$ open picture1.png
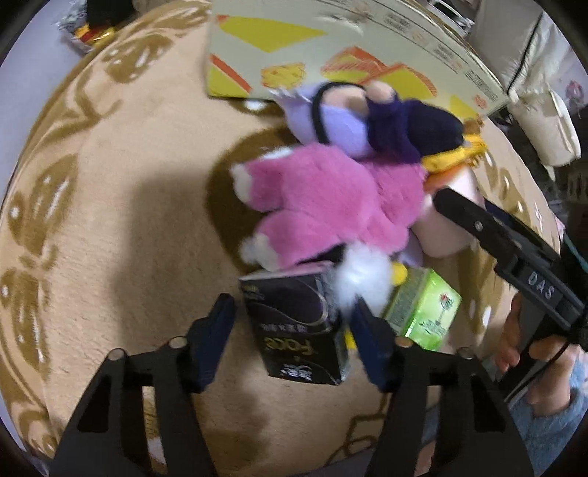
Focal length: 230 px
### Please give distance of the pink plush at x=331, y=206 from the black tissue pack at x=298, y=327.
59 mm

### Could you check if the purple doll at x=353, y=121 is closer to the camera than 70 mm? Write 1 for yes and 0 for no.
0

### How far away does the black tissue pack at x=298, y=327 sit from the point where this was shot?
99 mm

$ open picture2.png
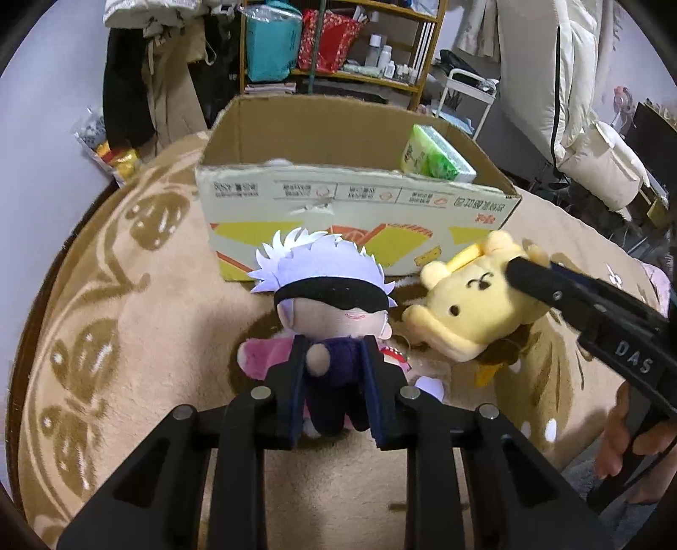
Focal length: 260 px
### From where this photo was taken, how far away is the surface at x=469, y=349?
142 mm

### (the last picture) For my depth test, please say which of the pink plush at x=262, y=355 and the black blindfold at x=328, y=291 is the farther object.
The pink plush

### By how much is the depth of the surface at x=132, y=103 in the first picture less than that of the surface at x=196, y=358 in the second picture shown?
50 mm

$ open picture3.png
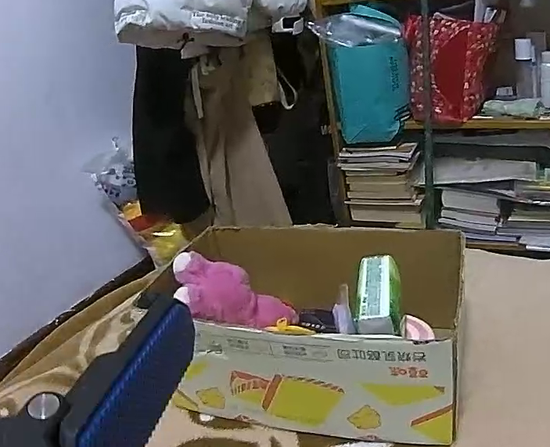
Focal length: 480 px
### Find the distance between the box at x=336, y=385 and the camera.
319 mm

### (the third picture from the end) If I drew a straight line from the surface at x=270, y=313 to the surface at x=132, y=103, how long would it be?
191 mm

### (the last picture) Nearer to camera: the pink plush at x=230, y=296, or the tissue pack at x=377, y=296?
The tissue pack

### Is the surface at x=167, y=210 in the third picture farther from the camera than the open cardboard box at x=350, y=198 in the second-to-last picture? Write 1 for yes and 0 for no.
1

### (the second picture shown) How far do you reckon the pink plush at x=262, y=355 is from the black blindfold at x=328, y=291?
74 mm

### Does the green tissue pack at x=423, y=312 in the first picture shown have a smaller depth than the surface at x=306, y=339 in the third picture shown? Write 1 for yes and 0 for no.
1

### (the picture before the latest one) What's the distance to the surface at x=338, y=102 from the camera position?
220 mm

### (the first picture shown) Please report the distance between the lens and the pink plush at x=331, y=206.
106 mm

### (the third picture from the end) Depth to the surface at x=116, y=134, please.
119 mm

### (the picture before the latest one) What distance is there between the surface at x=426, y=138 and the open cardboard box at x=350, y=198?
112 mm

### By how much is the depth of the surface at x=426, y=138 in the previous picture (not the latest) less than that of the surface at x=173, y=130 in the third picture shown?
975 mm

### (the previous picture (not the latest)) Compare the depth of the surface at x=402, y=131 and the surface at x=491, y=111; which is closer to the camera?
The surface at x=402, y=131

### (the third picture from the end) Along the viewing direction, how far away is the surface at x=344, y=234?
113 mm

